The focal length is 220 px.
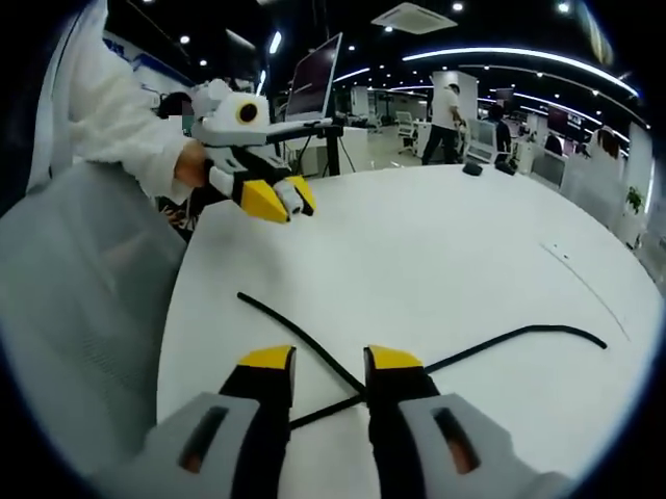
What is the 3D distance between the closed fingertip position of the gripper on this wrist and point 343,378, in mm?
38

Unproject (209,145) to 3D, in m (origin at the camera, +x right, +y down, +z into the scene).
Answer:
(-0.135, -0.115, 0.191)

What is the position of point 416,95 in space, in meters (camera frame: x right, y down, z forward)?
(2.306, -4.327, 4.635)

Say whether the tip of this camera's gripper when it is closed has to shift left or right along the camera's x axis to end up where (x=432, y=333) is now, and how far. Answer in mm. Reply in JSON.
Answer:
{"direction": "right", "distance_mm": 84}

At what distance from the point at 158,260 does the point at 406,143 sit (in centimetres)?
476.7

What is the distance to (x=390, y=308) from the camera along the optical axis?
0.658 ft

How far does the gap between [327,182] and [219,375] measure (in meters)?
0.461

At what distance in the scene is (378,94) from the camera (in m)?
4.833

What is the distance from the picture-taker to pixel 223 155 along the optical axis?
0.191 metres

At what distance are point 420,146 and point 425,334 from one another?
426.7cm

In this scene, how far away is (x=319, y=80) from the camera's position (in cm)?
43.2

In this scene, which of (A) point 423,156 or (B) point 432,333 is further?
(A) point 423,156

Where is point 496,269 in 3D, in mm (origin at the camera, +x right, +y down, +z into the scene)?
(211, 25, 225)

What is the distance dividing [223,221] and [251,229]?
0.285 feet

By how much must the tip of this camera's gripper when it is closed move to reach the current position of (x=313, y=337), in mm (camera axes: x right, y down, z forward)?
(-21, 14, 55)

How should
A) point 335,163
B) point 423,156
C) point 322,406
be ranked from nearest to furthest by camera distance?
point 322,406 < point 335,163 < point 423,156

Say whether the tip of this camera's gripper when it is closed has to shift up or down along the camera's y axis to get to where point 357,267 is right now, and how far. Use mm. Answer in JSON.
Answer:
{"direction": "up", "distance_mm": 42}

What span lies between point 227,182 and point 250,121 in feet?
0.277

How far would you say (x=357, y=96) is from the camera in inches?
194.58

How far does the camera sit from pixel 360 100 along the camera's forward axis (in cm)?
499.0

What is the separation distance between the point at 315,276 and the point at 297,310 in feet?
0.169

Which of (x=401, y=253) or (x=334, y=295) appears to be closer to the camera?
(x=334, y=295)

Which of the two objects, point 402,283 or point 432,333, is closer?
point 432,333

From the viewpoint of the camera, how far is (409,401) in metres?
0.060

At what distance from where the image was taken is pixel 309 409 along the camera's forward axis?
0.417ft

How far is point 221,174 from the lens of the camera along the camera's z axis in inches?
6.84

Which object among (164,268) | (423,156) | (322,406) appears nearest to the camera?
(322,406)
